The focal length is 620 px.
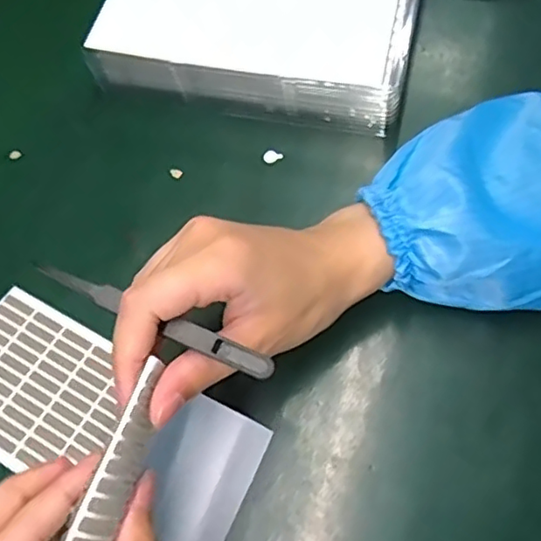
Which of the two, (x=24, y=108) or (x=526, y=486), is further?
(x=24, y=108)

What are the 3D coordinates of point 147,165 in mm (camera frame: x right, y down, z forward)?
(-82, -71, 420)

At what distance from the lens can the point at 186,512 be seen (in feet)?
1.042

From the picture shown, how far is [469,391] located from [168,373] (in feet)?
0.535

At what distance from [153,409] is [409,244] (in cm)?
14.5

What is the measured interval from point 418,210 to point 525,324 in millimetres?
95

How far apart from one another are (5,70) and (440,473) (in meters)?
0.423

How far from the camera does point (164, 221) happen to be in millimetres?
407

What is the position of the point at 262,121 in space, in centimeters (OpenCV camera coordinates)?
(-0.5, -10.3, 42.2)

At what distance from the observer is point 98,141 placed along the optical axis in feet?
1.415

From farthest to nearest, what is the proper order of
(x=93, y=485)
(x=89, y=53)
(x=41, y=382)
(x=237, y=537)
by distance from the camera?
(x=89, y=53), (x=41, y=382), (x=237, y=537), (x=93, y=485)

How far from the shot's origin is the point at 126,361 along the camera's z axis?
0.865ft

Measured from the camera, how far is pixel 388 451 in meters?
0.326

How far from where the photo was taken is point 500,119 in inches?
13.52

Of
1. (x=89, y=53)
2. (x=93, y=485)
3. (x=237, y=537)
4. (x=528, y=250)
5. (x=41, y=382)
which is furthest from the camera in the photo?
(x=89, y=53)

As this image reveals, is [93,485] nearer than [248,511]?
Yes

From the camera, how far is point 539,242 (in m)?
0.302

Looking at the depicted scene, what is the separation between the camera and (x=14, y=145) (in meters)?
0.442

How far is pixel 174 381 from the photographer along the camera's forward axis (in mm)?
269

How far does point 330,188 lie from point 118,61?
170 millimetres

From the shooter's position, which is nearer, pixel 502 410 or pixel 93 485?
pixel 93 485

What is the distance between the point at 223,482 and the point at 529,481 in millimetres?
155

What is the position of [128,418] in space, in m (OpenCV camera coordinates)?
(-0.056, 0.058, 0.261)
